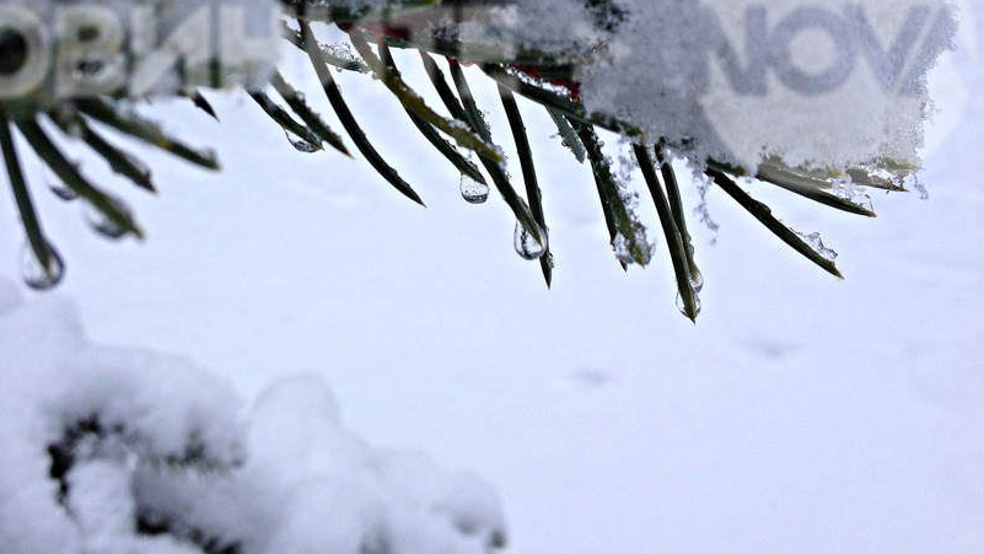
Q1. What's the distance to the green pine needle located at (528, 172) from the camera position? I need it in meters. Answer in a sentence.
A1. The green pine needle located at (528, 172) has a depth from the camera of 0.091 m.

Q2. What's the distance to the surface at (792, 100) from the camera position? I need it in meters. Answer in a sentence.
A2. The surface at (792, 100) has a depth from the camera of 0.073 m.

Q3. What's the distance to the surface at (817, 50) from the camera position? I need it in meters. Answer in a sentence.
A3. The surface at (817, 50) has a depth from the camera of 0.072 m.

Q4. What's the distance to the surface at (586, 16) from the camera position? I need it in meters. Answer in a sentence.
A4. The surface at (586, 16) has a depth from the camera of 0.074 m.

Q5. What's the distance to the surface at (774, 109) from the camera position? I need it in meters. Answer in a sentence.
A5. The surface at (774, 109) has a depth from the camera of 0.074 m.

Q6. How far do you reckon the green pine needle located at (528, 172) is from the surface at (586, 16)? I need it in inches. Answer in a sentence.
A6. distance from the green pine needle located at (528, 172) to the surface at (586, 16) is roughly 0.8 in

